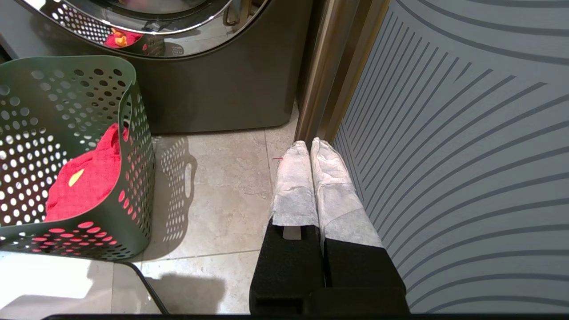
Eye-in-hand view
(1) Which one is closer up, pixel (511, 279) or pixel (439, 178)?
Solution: Closer: pixel (511, 279)
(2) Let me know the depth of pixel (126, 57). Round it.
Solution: Looks like 63 cm.
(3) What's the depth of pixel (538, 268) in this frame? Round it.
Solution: 18 cm or so.
